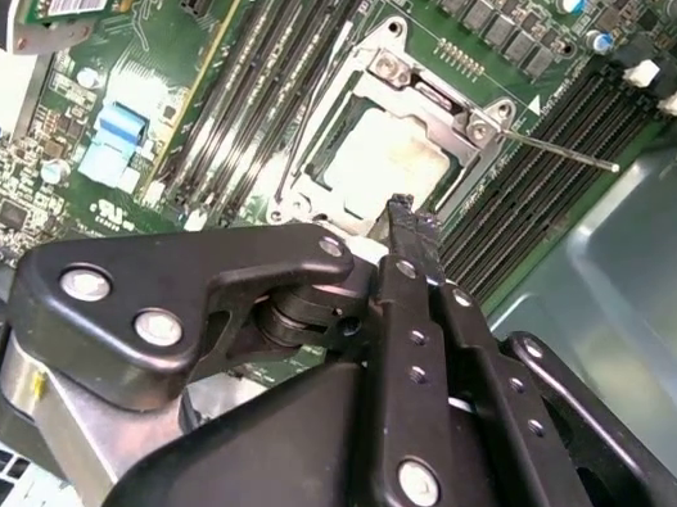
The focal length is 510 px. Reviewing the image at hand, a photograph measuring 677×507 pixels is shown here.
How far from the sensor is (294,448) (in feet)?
0.22

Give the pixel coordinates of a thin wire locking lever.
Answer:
(556,146)

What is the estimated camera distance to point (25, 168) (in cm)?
23.0

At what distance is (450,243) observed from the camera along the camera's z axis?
0.24m

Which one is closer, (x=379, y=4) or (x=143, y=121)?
(x=379, y=4)

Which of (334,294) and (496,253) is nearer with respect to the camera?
(334,294)

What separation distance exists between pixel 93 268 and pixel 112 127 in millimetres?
161

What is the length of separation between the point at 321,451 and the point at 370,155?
6.35 inches

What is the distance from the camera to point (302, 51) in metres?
0.20

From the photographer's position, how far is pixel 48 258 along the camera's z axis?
0.237 feet

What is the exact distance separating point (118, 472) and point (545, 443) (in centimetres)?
6.2

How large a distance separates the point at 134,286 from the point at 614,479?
0.09 m

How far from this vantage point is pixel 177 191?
21.9cm

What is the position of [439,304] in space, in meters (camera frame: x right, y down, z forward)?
(0.024, 0.012, 0.120)

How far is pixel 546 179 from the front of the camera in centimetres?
22.4

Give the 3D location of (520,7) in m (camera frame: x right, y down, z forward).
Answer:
(0.069, -0.094, 0.192)

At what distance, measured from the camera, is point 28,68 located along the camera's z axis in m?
0.20

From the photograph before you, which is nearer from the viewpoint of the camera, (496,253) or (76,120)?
(76,120)
